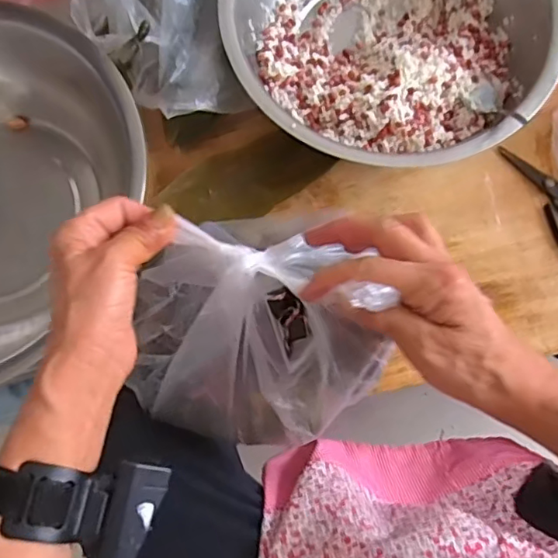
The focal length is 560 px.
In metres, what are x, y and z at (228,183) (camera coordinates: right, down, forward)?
(-0.051, -0.097, 0.563)

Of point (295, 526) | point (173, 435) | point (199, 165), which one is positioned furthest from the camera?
point (199, 165)

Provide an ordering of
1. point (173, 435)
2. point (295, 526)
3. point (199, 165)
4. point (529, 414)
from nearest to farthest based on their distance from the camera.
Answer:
point (529, 414), point (295, 526), point (173, 435), point (199, 165)

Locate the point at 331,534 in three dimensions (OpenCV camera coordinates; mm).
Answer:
(38, 182, 409)

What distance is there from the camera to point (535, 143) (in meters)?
0.57

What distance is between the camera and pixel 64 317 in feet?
1.04

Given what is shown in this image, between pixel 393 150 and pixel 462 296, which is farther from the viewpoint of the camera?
pixel 393 150

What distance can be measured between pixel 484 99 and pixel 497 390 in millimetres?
330

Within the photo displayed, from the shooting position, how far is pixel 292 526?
418 mm

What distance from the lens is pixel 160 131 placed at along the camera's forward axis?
57.7 cm

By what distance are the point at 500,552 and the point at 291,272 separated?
9.66 inches

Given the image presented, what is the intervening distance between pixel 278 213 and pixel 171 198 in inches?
4.19

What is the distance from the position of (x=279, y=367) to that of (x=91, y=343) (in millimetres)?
144

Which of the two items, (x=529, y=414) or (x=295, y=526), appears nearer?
(x=529, y=414)

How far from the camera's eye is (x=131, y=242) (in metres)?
0.35

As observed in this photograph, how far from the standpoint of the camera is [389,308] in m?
0.32

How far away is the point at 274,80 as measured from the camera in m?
0.54

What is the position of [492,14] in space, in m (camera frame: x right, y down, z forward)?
(0.224, -0.278, 0.576)

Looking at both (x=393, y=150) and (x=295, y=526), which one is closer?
(x=295, y=526)

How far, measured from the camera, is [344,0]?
1.974 feet

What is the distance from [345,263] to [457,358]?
0.08m

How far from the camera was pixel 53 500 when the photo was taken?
0.948 ft

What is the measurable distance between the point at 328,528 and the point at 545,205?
0.37 metres
